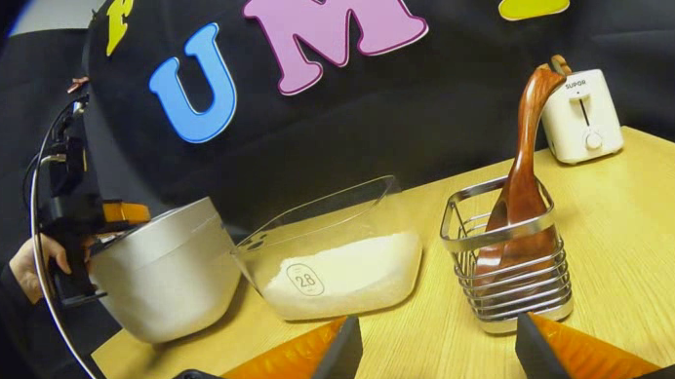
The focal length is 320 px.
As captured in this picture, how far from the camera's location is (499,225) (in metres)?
0.184

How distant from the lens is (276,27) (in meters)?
0.617

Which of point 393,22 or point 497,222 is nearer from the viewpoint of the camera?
point 497,222

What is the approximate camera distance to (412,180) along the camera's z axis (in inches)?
28.76

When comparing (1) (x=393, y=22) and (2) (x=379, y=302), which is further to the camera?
(1) (x=393, y=22)

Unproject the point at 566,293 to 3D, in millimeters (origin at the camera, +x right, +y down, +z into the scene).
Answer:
(144, 81, 154)

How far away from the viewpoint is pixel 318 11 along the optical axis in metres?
0.572

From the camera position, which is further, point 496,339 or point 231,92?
point 231,92

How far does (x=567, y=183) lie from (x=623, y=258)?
0.786ft

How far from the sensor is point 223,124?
0.777 metres

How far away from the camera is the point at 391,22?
0.544 metres

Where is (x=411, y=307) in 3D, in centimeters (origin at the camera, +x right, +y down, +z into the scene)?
(6.3, 12.5, 26.7)

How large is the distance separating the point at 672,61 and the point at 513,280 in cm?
65.2

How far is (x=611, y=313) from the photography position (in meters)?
0.135

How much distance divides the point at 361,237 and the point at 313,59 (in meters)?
0.521

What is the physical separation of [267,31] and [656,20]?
84.3 centimetres

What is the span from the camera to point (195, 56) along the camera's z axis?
0.714 metres

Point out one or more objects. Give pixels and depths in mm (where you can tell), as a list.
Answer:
- wooden spoon [522, 160]: 172 mm
- toaster [580, 116]: 371 mm
- wire chopstick holder [510, 262]
- rice cooker [166, 277]
- tub [337, 257]: 279 mm
